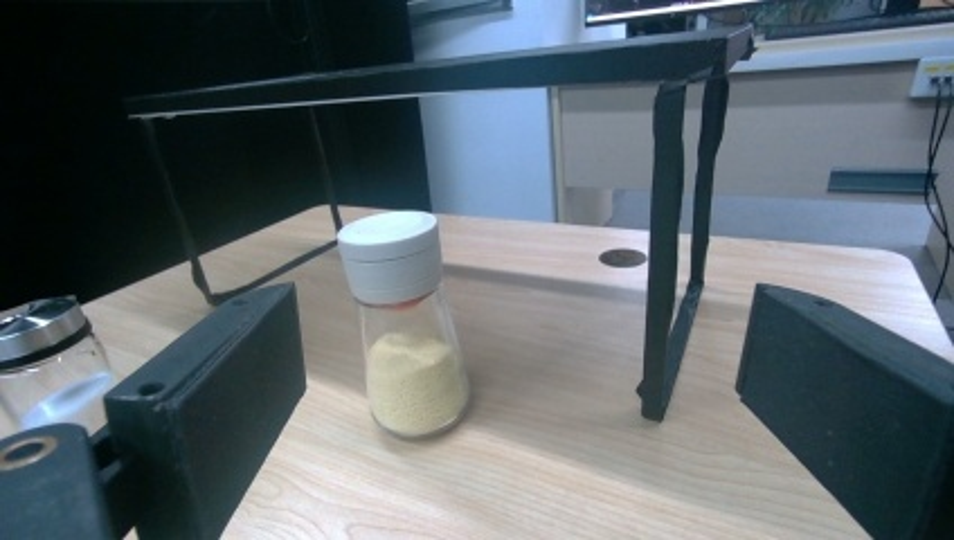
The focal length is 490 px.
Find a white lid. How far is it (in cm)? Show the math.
Pixel: (388, 241)
Endpoints: (345, 266), (439, 247)
Size in pixels = sqrt((439 - 345)^2 + (266 - 247)^2) = 96 px
Actual size ≈ 6.6 cm
Distance = focal length * actual size / size in pixels = 490 * 6.6 / 96 = 33.7 cm
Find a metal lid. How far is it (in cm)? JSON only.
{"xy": [43, 327], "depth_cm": 36.6}
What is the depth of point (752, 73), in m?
1.466
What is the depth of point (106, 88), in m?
1.032
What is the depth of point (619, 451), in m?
0.345
